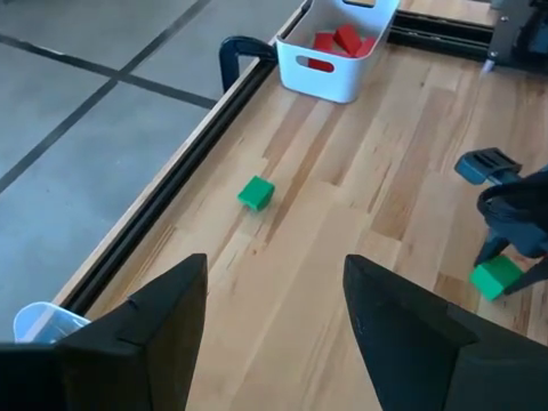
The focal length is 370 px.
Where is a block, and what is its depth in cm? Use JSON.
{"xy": [498, 275], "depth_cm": 35.8}
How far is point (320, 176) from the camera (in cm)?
48.3
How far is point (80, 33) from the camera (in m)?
2.461
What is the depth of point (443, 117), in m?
0.525
